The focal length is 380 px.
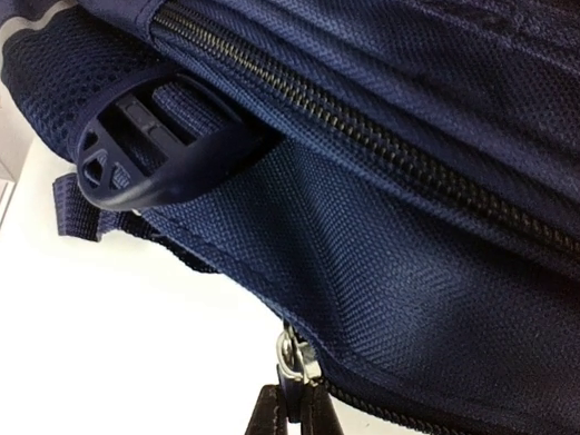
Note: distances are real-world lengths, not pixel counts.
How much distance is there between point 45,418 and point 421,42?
223 mm

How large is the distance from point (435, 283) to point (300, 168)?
3.4cm

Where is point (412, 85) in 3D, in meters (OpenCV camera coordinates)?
(0.021, -0.022, 0.060)

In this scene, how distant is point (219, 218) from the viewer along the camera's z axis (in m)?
0.074

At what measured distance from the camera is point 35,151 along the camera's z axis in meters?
0.170

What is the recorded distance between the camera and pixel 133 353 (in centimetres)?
13.9

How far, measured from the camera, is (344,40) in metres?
0.063

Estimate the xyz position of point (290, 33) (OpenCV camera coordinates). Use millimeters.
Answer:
(0, -34, 66)

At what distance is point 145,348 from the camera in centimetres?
13.8

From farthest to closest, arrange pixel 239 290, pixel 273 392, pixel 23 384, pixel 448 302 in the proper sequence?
pixel 23 384 > pixel 239 290 > pixel 273 392 > pixel 448 302

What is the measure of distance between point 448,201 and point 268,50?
0.142 ft

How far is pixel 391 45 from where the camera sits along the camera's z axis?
6.1 cm

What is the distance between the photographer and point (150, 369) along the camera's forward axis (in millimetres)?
136

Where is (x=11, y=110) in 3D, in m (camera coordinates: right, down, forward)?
(-0.168, -0.062, 0.182)

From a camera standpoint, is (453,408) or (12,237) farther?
(12,237)

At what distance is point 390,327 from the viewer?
6.6cm

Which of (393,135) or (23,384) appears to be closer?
(393,135)

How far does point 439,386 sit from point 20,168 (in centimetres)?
21.3

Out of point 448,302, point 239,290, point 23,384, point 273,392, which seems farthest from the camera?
point 23,384

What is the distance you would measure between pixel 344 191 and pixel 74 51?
0.087 metres

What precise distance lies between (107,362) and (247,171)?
118 millimetres

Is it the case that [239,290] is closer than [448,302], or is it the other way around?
[448,302]

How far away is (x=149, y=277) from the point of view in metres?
0.140
